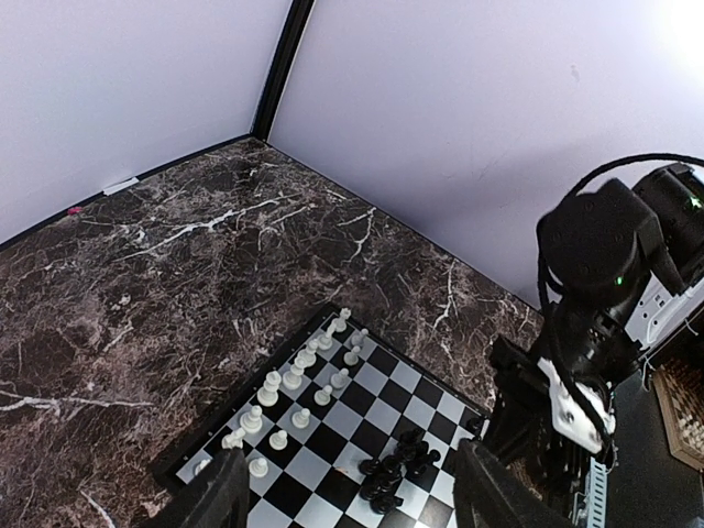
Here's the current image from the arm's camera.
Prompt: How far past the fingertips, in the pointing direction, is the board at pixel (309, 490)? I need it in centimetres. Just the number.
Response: 11.7

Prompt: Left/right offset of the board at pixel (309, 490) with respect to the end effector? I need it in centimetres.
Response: 3.1 to the left

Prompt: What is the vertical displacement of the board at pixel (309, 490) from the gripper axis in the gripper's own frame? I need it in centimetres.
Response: 20.0 down

